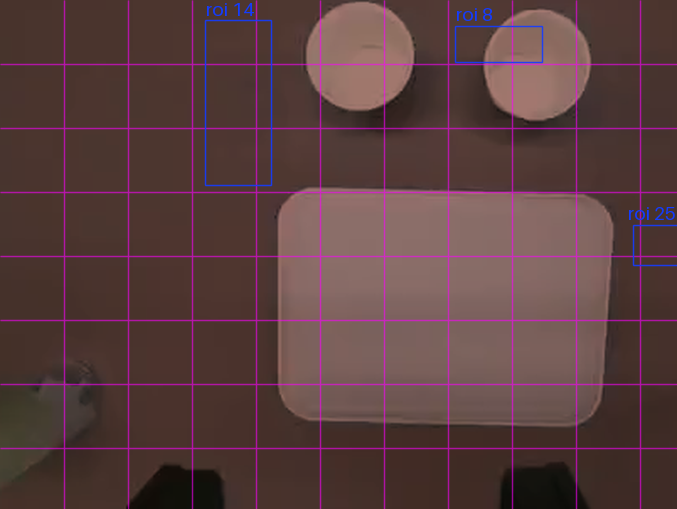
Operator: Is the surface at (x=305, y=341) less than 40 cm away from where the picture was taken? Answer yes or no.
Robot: No
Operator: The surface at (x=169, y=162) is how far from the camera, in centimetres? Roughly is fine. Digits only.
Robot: 62
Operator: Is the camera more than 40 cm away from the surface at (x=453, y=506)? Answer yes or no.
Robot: Yes
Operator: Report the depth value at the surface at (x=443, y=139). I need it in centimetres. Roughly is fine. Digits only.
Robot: 59
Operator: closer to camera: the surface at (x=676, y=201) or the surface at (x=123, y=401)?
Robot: surface at (x=676, y=201)
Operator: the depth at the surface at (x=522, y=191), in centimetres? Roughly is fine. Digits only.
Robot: 58
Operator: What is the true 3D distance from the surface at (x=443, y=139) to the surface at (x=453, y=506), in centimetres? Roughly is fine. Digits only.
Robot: 35
